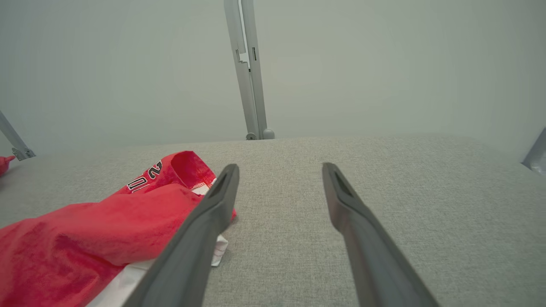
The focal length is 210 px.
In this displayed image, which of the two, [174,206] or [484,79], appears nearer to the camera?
[174,206]

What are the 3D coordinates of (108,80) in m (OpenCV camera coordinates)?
(-0.534, -0.237, 0.669)

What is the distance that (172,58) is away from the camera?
2.034 ft

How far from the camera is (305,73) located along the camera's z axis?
62.6 centimetres

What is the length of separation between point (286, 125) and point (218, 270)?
1.879 feet

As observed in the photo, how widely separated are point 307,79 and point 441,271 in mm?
561

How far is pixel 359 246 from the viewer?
0.068 metres

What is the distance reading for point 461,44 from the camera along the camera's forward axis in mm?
544

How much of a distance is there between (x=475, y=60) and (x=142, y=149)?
0.877 metres

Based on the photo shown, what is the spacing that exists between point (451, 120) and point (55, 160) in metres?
1.060

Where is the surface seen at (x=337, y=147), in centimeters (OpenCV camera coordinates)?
(11.3, -1.0, 37.0)

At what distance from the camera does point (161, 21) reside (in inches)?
22.41

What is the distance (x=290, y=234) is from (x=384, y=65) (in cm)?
58.3

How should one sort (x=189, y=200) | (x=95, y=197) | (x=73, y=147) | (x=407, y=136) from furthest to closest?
1. (x=73, y=147)
2. (x=407, y=136)
3. (x=95, y=197)
4. (x=189, y=200)

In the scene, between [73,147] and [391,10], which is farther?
[73,147]

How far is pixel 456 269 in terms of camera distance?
0.179 meters

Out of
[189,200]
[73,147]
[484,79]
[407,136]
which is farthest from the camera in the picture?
[73,147]

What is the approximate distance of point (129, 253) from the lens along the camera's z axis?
17.3cm

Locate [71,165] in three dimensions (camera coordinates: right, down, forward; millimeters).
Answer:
(-398, 24, 402)

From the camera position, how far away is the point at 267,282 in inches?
7.25

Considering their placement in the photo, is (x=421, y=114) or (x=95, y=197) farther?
(x=421, y=114)

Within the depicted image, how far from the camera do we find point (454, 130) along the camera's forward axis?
0.669 metres

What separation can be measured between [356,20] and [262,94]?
1.071 feet
